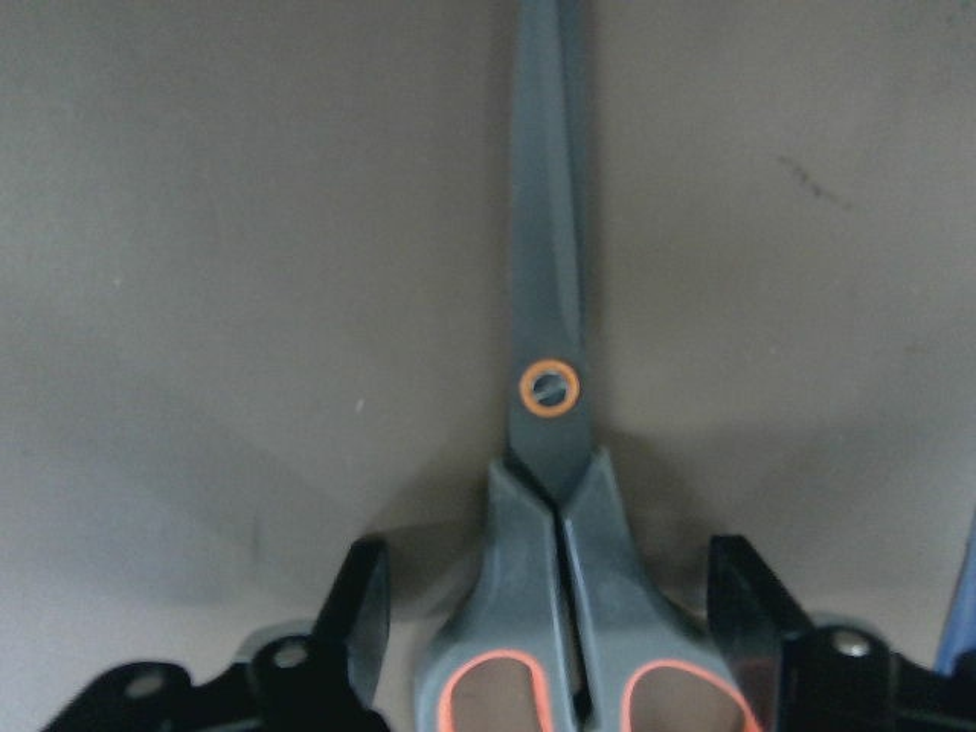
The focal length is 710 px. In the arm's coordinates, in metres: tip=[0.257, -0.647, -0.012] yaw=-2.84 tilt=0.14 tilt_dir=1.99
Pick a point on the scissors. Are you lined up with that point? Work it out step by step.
Scissors: pixel (560, 552)
Going straight down, the gripper lands at: (546, 621)
Gap right in the image ≈ 0.001 m
Gap up in the image ≈ 0.027 m
Image right, in the arm's axes = (cos(yaw), sin(yaw)) = (cos(-2.84), sin(-2.84)) = (-0.955, -0.297)
Image up, in the arm's axes = (-sin(yaw), cos(yaw)) = (0.297, -0.955)
Move = gap right · image right + gap up · image up = 0.001 · (-0.955, -0.297) + 0.027 · (0.297, -0.955) = (0.007, -0.026) m
New position = tip + move = (0.257, -0.647) + (0.007, -0.026) = (0.264, -0.673) m
Distance to move = √(0.007² + (-0.026)²) = 0.027 m
Lined up (within 0.02 m)? 0.027 ≥ 0.02, so no
